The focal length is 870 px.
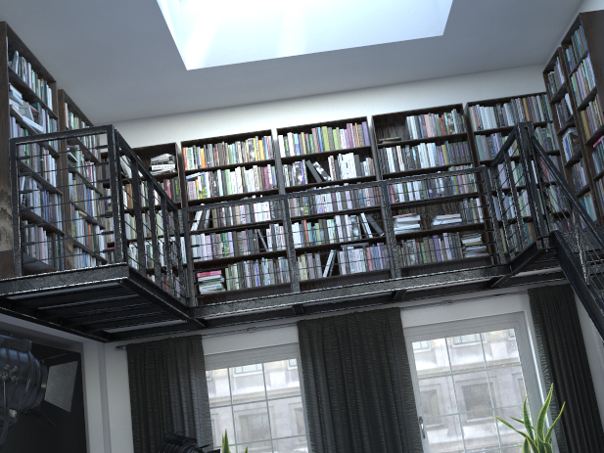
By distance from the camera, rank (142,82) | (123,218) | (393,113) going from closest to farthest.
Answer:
1. (123,218)
2. (142,82)
3. (393,113)

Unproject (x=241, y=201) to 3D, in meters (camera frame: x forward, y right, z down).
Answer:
(7.25, -0.51, -0.21)

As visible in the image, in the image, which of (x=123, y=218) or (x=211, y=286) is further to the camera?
(x=211, y=286)

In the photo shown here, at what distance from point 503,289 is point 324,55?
2.68 metres

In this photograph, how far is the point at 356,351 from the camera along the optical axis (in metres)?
7.80

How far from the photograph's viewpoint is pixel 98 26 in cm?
638

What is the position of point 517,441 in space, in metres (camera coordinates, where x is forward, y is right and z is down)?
(7.82, 1.91, 1.90)

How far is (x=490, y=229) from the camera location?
713cm

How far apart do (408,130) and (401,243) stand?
1.06 m

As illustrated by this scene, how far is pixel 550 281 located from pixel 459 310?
0.87 metres

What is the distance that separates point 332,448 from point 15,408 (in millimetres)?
4451

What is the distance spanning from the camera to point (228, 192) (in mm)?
7961

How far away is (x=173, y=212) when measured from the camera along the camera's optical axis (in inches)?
282

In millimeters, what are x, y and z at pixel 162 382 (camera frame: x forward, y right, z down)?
(7807, -1240, 1373)

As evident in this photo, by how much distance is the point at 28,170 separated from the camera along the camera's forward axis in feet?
18.1

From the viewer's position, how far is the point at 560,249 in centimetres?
583

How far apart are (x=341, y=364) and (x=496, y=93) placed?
3.00 meters

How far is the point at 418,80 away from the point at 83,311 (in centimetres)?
407

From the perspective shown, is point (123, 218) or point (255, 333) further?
point (255, 333)

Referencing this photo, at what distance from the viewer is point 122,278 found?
4.87 metres

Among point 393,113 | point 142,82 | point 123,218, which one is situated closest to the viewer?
point 123,218

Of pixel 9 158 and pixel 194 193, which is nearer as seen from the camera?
pixel 9 158

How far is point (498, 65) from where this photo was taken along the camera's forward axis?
8246 mm
